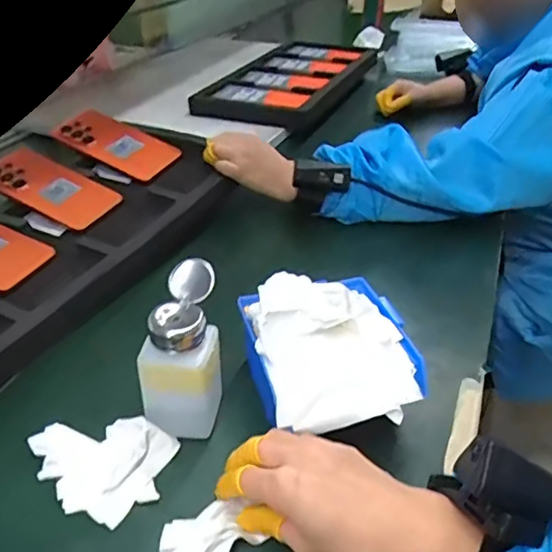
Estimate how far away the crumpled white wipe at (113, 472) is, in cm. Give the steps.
Edge pixels: (28, 444), (180, 444)
True size across the line of sight ≈ 11.1 cm
Size in pixels = 180 − 28 = 152 px
Focal length ≈ 550 px
Distance from the camera = focal length × true size ÷ size in pixels = 550 × 11.1 ÷ 152 = 40.2 cm
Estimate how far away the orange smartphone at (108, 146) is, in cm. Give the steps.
Edge pixels: (68, 121), (166, 168)
True size across the line of sight ≈ 14.4 cm
Size in pixels = √((166 − 68)² + (168 − 121)²) = 109 px
Distance from the camera = focal length × true size ÷ size in pixels = 550 × 14.4 ÷ 109 = 72.7 cm
